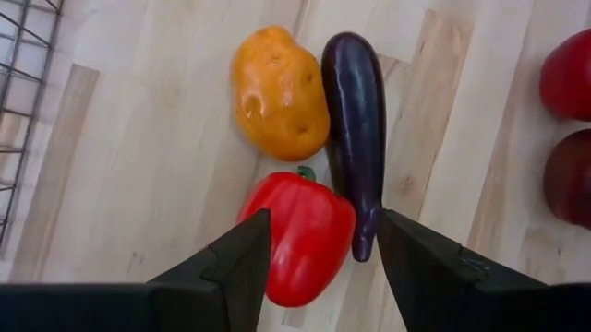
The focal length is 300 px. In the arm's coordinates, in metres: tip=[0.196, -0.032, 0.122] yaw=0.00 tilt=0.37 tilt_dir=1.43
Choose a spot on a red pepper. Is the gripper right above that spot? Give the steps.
Red pepper: pixel (300, 234)
Spot straight below the gripper: (310, 204)
Offset right in the picture ≈ -0.006 m
Offset up in the picture ≈ -0.017 m
Picture right, in the arm's axes = (cos(yaw), sin(yaw)) = (cos(0.00), sin(0.00)) = (1.000, 0.000)
Picture up, in the arm's axes = (-sin(yaw), cos(yaw)) = (0.000, 1.000)
Move = offset right × picture right + offset up × picture up = -0.006 × (1.000, 0.000) + (-0.017) × (0.000, 1.000) = (-0.006, -0.017) m
Goal = tip + move = (0.196, -0.032) + (-0.006, -0.017) = (0.190, -0.049) m
Length of the move = √((-0.006)² + (-0.017)²) = 0.018 m
Lined up (within 0.02 m)? 0.018 < 0.02, so yes
